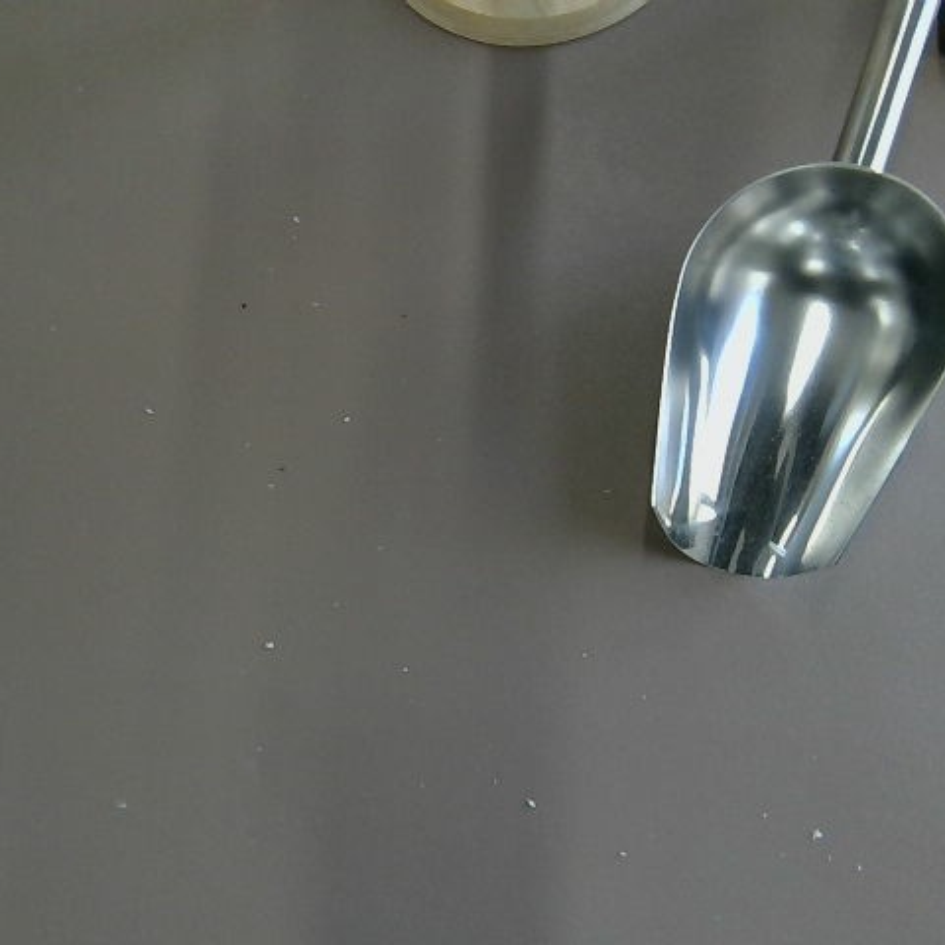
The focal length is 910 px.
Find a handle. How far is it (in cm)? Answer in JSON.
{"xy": [902, 30], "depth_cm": 31.6}
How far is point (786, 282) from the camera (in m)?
0.342
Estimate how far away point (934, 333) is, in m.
0.319
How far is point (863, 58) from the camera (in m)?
0.375
